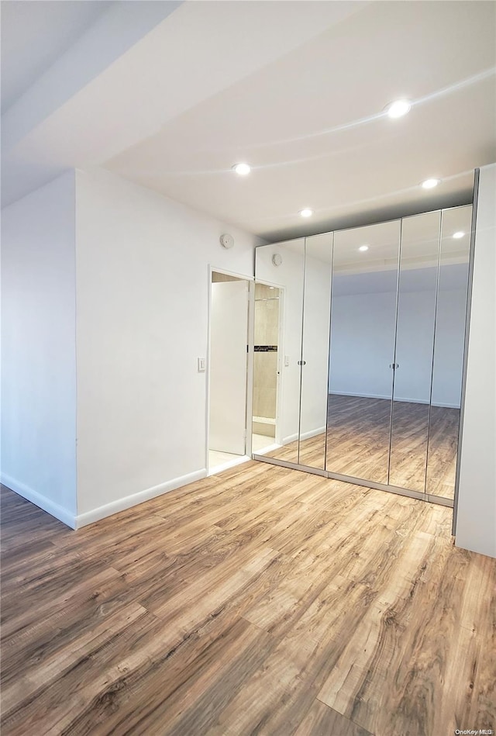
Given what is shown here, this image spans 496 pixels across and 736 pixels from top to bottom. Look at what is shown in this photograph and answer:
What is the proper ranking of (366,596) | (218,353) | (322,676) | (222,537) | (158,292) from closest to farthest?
(322,676) < (366,596) < (222,537) < (158,292) < (218,353)

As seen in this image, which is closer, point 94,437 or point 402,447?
point 94,437

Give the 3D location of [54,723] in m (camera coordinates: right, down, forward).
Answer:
(-0.70, 1.29, 1.26)

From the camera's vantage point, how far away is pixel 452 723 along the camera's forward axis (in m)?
1.28

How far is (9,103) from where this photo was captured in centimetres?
213

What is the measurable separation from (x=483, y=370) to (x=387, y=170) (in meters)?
1.60

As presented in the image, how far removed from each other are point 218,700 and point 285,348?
10.8 ft

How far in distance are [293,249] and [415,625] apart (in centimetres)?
354

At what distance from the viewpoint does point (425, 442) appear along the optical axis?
3258 mm

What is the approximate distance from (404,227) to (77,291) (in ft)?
9.49

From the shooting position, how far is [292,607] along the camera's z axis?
1849mm

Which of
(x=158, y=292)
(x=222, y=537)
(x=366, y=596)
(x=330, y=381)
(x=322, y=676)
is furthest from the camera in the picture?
(x=330, y=381)

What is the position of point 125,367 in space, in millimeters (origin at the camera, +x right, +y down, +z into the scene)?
(-1014, -6, 2881)

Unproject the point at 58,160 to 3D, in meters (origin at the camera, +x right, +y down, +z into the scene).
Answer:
(-1.28, -1.40, 2.34)

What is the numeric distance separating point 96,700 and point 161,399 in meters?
2.11

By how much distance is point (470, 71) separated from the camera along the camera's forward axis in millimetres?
1643

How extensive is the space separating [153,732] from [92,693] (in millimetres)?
308

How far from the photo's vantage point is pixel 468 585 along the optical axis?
2.05 metres

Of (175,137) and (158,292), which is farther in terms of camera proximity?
(158,292)

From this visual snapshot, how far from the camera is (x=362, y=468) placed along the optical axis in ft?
12.1

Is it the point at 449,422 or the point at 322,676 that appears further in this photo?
the point at 449,422

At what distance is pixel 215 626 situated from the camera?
172 cm

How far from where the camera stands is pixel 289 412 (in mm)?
4258
